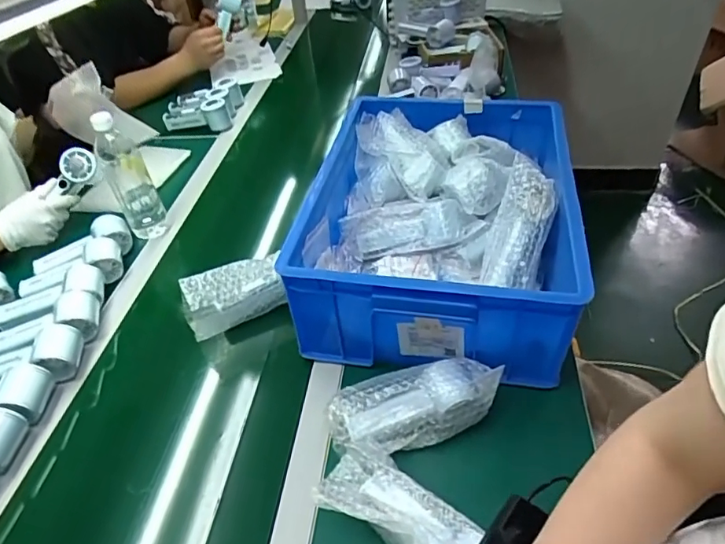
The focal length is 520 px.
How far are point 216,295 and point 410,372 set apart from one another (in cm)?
28.2

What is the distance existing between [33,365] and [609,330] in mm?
1512

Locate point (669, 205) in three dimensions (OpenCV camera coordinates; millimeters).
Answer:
(1193, -258, 2006)

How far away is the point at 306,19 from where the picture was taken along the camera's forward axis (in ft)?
5.634

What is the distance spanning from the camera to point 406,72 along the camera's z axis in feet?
4.083

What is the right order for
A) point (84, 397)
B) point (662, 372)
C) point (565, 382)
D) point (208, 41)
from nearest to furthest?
1. point (565, 382)
2. point (84, 397)
3. point (208, 41)
4. point (662, 372)

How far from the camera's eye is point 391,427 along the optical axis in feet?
1.883

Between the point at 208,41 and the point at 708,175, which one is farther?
the point at 708,175

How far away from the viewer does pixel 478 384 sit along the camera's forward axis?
1.886ft

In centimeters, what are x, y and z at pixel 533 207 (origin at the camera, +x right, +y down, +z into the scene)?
(22.4, -8.4, 67.6)

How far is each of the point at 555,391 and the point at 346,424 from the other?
0.869 feet

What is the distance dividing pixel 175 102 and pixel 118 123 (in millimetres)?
288

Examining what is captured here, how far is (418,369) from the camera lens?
23.59 inches

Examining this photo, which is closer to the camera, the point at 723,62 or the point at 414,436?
the point at 414,436

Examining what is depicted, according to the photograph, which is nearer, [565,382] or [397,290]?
[397,290]

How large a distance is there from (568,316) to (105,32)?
1536 millimetres

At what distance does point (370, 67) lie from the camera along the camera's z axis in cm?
153.0

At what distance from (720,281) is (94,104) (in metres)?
1.855

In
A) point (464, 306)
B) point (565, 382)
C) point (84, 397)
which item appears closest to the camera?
point (464, 306)

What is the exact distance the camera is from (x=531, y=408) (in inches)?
25.17

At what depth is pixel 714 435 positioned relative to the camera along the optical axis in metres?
0.309

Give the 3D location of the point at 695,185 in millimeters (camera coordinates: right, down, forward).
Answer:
(1327, -346, 2057)

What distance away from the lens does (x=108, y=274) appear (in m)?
0.812
